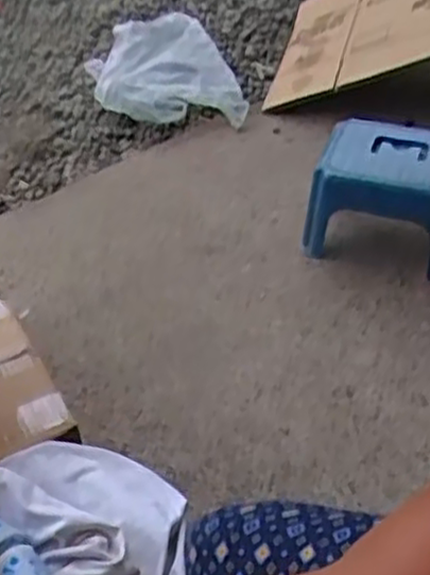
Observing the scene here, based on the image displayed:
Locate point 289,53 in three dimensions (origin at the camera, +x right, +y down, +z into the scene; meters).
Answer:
(0.181, -0.571, 1.983)

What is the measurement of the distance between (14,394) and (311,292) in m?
0.65

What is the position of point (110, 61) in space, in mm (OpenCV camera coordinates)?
(-250, -535, 1887)

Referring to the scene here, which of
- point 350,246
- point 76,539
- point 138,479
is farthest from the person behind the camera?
point 350,246

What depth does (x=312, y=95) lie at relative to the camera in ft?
5.88

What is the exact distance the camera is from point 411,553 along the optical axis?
334mm

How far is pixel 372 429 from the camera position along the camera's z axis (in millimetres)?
1220

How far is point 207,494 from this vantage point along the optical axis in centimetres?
117.7

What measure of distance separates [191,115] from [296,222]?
429 millimetres

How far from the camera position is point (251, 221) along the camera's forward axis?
1593 millimetres

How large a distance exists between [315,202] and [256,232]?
17.1 centimetres

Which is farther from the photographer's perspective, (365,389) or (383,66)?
(383,66)

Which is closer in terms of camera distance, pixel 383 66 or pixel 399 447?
pixel 399 447

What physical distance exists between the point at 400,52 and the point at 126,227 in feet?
2.16

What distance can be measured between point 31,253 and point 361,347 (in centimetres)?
71.0

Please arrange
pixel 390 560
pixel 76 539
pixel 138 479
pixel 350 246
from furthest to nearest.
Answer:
pixel 350 246
pixel 138 479
pixel 76 539
pixel 390 560

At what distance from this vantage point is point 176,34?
1866mm

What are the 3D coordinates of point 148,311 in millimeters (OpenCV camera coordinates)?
(-127, 47, 1449)

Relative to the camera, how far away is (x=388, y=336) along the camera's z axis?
1318 millimetres

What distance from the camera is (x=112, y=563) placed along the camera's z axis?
1.933ft

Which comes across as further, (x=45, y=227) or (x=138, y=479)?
(x=45, y=227)

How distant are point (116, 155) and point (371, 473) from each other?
989 millimetres

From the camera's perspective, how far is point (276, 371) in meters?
1.34
